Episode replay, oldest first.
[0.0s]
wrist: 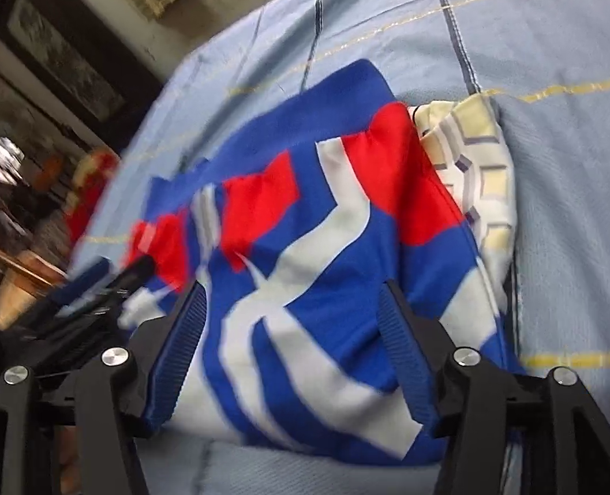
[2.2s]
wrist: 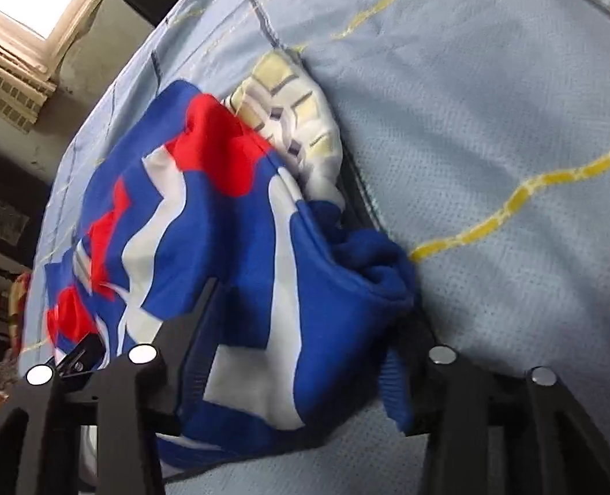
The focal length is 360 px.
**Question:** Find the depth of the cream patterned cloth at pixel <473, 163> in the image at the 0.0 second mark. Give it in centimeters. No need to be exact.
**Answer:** 16cm

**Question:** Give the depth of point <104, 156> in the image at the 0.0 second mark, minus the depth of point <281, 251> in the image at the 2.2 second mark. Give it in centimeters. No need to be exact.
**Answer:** 133cm

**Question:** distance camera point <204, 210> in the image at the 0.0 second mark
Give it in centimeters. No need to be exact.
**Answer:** 23cm

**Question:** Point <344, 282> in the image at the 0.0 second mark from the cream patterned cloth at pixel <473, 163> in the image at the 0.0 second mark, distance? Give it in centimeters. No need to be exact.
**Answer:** 9cm

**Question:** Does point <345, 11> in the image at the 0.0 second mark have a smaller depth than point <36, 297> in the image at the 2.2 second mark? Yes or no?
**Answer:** Yes

